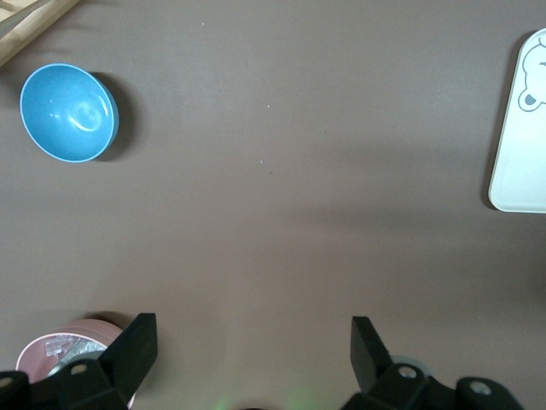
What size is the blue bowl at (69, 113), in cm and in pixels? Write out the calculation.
True size ≈ 13.3 cm
Opposite edges: (36, 144), (99, 81)
Size in the image = √((99 − 36)² + (144 − 81)²) = 89 px
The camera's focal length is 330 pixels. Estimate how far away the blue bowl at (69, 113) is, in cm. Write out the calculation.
Distance from the camera = focal length × true size ÷ size in the image = 330 × 13.3 ÷ 89 = 49.3 cm
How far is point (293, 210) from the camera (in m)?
0.55
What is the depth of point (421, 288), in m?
0.58
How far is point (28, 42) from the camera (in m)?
0.49
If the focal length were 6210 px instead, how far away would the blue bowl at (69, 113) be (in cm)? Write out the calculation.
Distance from the camera = focal length × true size ÷ size in the image = 6210 × 13.3 ÷ 89 = 928.0 cm
